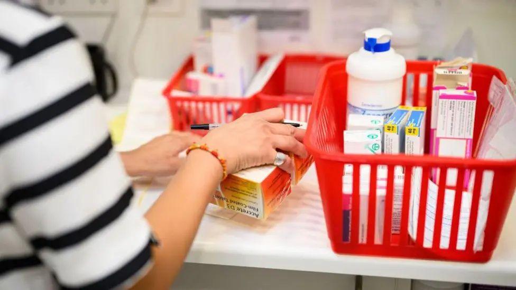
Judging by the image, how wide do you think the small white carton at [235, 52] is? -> 0.08 m
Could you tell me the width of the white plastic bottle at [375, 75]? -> 0.09 m
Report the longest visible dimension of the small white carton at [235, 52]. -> 0.14 m
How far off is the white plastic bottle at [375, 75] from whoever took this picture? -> 1.21 m
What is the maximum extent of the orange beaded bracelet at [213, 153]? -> 0.06 m
